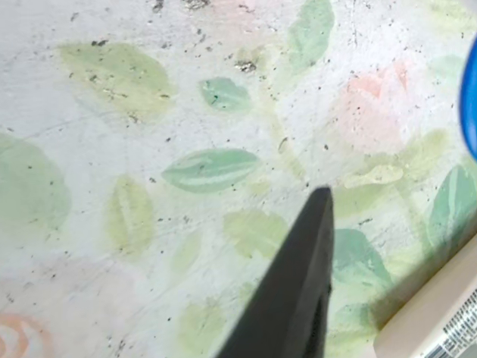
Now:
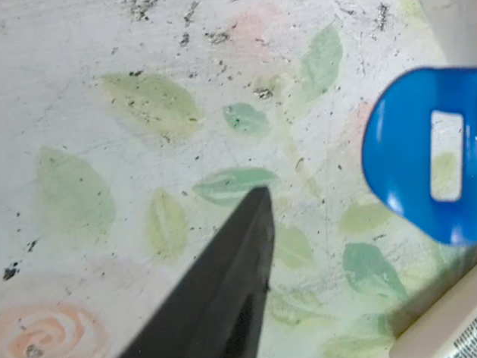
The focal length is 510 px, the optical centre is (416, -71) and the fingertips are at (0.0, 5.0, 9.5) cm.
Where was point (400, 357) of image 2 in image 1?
[385, 348]
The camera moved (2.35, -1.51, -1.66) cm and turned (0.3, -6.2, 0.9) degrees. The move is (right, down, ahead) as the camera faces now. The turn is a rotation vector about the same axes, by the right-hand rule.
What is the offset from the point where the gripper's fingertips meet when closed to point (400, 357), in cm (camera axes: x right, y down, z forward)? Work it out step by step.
Match in image 1: (385, 348)
Lens distortion: small
Without the rotation = (385, 348) rotated by (-0.3, 6.2, -0.9) degrees = (447, 352)
Parallax in x = 447 - 400 = 47 px
Pixels from centre = 447 - 416 = 31 px
Depth = (focal length · move right - pixels from centre · move ahead) / parallax = (510 · 2.35 - 31 · (-1.66)) / 47 = (1198.5 - (-51.46)) / 47 = 1249.96 / 47 = 26.6 cm
Right of the camera ≈ -0.8 cm
Down from the camera ≈ 20.9 cm
From the fingertips = (right, down, depth) - fingertips = (-0.8, 20.9, 26.6) - (0.0, 5.0, 9.5) = (-0.8, 15.9, 17.1) cm
If I closed now, would that point be between the fingertips? no
